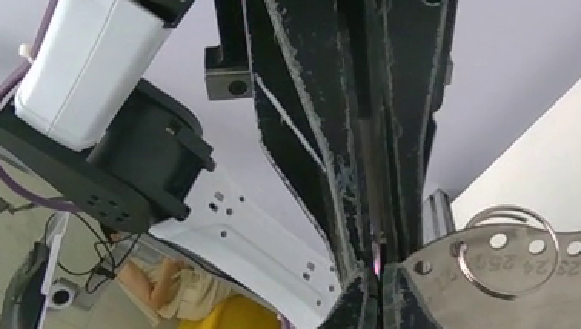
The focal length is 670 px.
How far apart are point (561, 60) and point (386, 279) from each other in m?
0.740

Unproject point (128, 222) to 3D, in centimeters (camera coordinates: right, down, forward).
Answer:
(-12.0, 4.5, 52.5)

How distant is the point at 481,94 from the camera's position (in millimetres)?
825

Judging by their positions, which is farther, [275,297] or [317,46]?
[275,297]

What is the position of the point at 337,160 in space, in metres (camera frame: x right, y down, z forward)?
(0.012, -0.001, 0.159)

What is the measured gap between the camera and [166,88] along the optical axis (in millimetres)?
877

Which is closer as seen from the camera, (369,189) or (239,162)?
(369,189)

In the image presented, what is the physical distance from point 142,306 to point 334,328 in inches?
131.53

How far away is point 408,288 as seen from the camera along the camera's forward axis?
122 millimetres

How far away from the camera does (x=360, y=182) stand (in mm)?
158

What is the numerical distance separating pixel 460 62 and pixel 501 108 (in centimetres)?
8.5

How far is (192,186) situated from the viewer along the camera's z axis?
0.548 m

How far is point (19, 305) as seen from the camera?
2.959 ft

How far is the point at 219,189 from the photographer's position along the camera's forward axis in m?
0.567

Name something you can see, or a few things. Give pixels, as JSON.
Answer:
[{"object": "band", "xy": [555, 265]}, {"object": "larger wire ring", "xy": [512, 248]}]

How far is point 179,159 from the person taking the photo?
1.751 ft

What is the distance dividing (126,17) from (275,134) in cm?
18.1

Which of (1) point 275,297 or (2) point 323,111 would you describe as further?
(1) point 275,297
